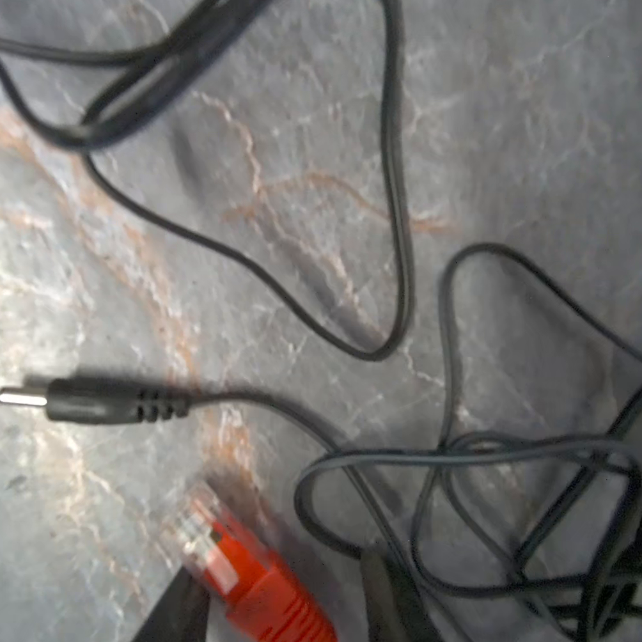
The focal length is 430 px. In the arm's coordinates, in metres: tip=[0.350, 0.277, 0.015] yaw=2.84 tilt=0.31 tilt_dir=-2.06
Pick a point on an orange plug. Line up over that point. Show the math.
Orange plug: pixel (243, 571)
Where the gripper would land: (281, 583)
Error right in the picture ≈ -0.008 m
Error up in the picture ≈ 0.008 m
Picture right, in the arm's axes = (cos(yaw), sin(yaw)) = (cos(2.84), sin(2.84)) = (-0.955, 0.297)
Picture up, in the arm's axes = (-sin(yaw), cos(yaw)) = (-0.297, -0.955)
Move = error right · picture right + error up · picture up = -0.008 · (-0.955, 0.297) + 0.008 · (-0.297, -0.955) = (0.005, -0.010) m
Target = tip + move = (0.350, 0.277) + (0.005, -0.010) = (0.355, 0.267) m
Distance to move = √(0.005² + (-0.010)²) = 0.011 m
Lined up to begin with (within 0.02 m)? 0.011 < 0.02, so yes
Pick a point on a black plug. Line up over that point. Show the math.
Black plug: pixel (81, 401)
Where the gripper would land: (281, 583)
Error right in the picture ≈ -0.038 m
Error up in the picture ≈ 0.039 m
Picture right, in the arm's axes = (cos(yaw), sin(yaw)) = (cos(2.84), sin(2.84)) = (-0.955, 0.297)
Picture up, in the arm's axes = (-sin(yaw), cos(yaw)) = (-0.297, -0.955)
Move = error right · picture right + error up · picture up = -0.038 · (-0.955, 0.297) + 0.039 · (-0.297, -0.955) = (0.025, -0.049) m
Target = tip + move = (0.350, 0.277) + (0.025, -0.049) = (0.375, 0.228) m
Distance to move = √(0.025² + (-0.049)²) = 0.055 m
Lined up to begin with (within 0.02 m)? 0.055 ≥ 0.02, so no
